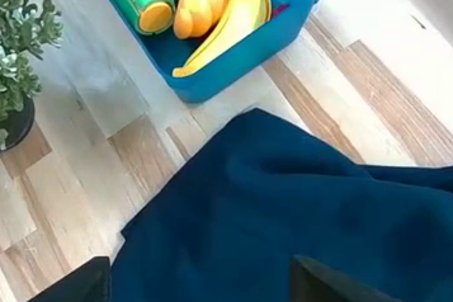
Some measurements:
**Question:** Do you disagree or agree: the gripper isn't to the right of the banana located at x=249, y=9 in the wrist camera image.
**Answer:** agree

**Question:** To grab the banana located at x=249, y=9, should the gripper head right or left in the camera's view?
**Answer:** right

